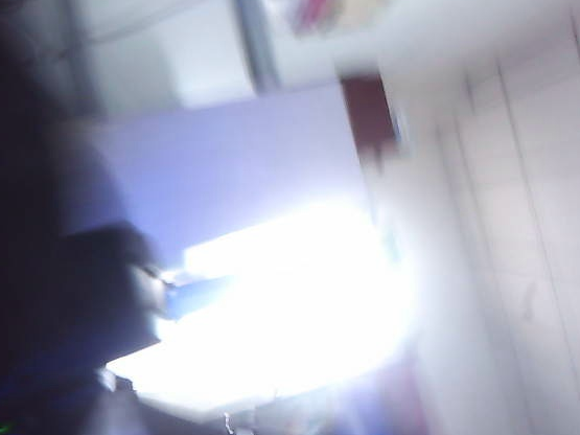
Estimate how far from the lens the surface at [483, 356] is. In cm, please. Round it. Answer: approximately 261 cm
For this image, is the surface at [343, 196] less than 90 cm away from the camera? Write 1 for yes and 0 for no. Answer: 1
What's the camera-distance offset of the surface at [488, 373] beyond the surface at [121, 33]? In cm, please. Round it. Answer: approximately 191 cm
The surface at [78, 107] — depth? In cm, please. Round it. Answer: approximately 71 cm
